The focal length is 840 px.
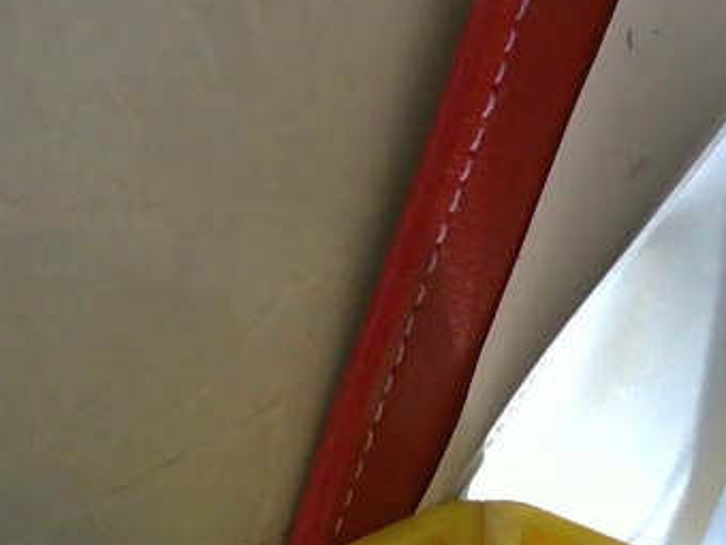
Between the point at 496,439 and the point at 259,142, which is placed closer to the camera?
the point at 259,142

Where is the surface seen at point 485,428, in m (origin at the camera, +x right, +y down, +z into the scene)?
(0.013, 0.016, 0.088)

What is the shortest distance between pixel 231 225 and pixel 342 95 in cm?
1.4

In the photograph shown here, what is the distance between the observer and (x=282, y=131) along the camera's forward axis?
0.219 feet

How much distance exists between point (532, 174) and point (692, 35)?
1.19 inches

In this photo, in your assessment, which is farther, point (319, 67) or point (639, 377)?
point (639, 377)

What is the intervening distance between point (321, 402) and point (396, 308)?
11 mm

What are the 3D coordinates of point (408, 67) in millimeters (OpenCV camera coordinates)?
(4, -18, 73)

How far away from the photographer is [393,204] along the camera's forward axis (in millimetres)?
77

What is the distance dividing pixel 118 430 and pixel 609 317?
5.6cm

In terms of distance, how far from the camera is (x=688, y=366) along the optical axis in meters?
0.112

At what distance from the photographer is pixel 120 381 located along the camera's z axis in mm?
65

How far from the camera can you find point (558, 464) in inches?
3.91

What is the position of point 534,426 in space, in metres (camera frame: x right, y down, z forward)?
(0.019, 0.017, 0.094)

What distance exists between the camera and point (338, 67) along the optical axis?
6.8 cm

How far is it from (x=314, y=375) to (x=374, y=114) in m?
0.024

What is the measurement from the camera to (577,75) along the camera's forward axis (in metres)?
0.079

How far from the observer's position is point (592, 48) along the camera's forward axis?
3.13 inches

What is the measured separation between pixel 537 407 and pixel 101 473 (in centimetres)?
4.7

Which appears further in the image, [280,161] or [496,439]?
[496,439]

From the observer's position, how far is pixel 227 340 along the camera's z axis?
0.070 metres
